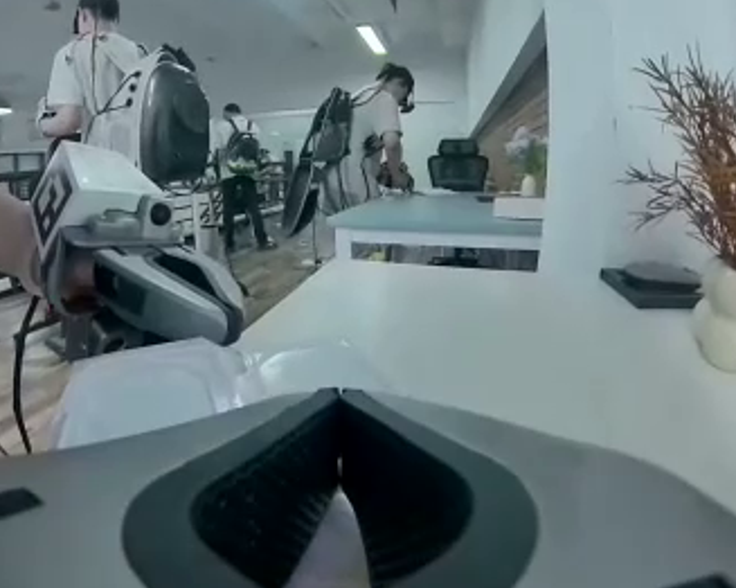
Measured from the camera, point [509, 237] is 90.8 centimetres away.
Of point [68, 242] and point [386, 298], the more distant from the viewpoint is point [386, 298].
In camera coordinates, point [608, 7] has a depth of 32.0 centimetres.
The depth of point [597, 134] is 44.0 centimetres.
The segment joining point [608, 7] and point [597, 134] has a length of 18.7 centimetres.
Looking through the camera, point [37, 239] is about 17.7 centimetres away.
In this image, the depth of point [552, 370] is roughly 25.6 centimetres.
